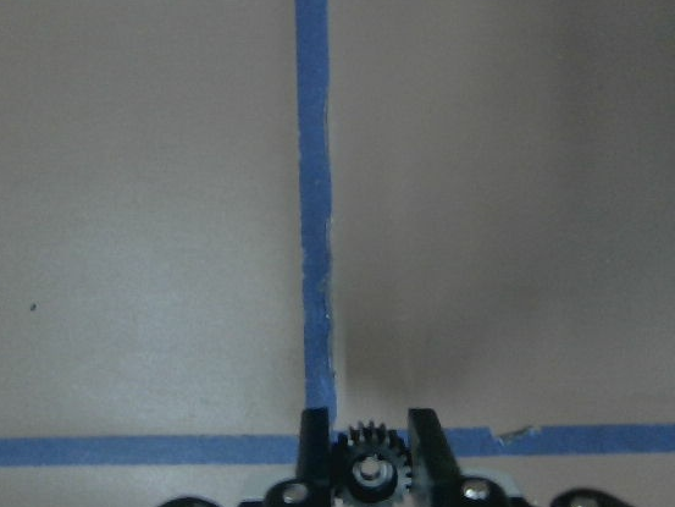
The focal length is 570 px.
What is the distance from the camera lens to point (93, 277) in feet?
0.605

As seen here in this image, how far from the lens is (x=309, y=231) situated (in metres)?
0.182

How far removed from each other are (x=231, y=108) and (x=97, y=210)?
0.055 meters

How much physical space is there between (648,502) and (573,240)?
94mm

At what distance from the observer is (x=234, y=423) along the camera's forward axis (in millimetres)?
191

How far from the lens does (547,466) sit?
19.3 cm

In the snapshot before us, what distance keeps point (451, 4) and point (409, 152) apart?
0.153ft

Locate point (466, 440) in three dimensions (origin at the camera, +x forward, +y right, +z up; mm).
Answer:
(192, 43, -62)

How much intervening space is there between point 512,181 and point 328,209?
0.193 ft

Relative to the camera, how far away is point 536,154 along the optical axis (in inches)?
7.06

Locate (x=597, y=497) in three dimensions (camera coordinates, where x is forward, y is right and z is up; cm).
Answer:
(10.8, 4.9, -4.6)

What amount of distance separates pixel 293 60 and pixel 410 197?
5.6 centimetres

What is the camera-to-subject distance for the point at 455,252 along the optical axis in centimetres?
18.4

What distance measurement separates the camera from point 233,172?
18.0 cm

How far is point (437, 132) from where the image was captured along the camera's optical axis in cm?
17.9

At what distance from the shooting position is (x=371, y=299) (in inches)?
7.30

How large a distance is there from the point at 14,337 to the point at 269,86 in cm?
11.9

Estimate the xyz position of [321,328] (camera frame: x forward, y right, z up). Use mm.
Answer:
(187, -5, -24)
